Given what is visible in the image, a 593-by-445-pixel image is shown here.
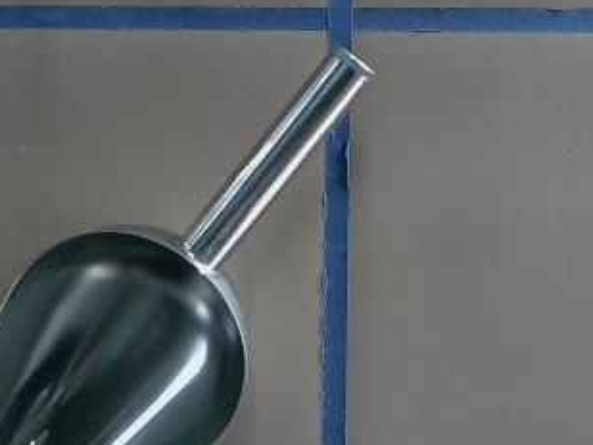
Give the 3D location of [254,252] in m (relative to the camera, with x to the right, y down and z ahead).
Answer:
(-0.018, 0.012, 0.377)

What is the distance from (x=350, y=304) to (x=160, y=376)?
0.278 feet

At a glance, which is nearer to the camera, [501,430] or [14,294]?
[14,294]

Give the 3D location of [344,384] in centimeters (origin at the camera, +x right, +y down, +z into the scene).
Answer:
(2.0, 6.7, 38.0)

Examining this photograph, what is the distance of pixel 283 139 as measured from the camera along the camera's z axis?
0.320 m

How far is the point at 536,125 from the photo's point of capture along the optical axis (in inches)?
14.55

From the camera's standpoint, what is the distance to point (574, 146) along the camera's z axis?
1.214 ft

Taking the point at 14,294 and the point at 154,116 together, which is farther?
the point at 154,116

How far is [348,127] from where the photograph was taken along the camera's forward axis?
0.371 meters

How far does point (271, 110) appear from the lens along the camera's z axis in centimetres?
37.1

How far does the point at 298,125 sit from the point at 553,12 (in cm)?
12.8

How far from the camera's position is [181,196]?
1.234 ft

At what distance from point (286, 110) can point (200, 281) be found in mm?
71

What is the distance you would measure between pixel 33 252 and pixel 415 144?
0.552 feet

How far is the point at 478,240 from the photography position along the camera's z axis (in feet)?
1.226

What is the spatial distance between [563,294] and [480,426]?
0.064 metres

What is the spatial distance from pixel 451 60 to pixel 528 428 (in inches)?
6.12

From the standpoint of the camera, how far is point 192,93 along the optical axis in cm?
37.2

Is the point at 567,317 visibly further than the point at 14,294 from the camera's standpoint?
Yes

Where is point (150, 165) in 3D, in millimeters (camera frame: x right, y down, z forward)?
(-62, -24, 375)

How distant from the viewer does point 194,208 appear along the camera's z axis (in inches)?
14.83
